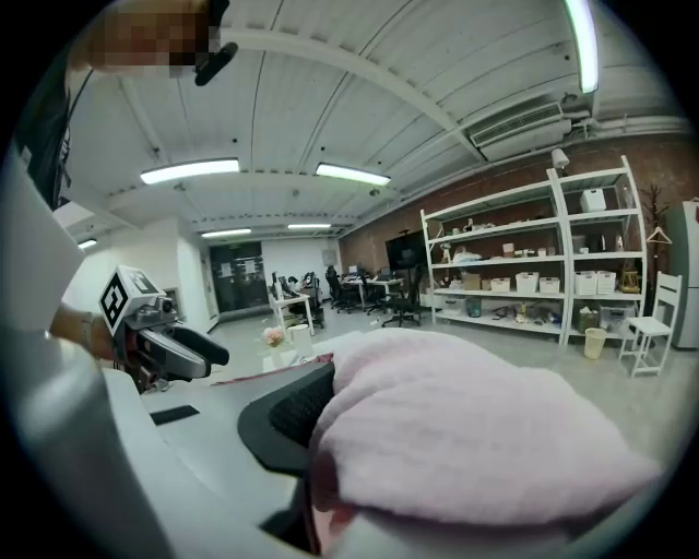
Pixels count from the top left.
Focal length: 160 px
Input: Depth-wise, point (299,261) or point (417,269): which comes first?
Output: point (417,269)
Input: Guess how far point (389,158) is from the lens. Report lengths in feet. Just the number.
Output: 8.5
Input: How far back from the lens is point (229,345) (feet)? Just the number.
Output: 10.2
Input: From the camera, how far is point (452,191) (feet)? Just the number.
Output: 9.5
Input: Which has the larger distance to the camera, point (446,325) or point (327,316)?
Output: point (327,316)
